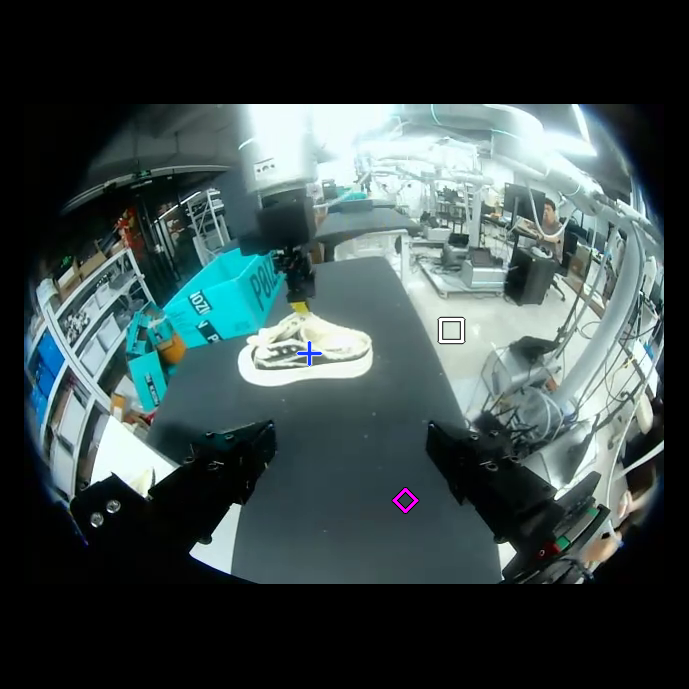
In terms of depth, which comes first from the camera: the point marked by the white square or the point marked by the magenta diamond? the point marked by the magenta diamond
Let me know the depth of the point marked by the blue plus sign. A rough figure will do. approximately 13 inches
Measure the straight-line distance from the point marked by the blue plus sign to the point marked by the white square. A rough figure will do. approximately 55 inches
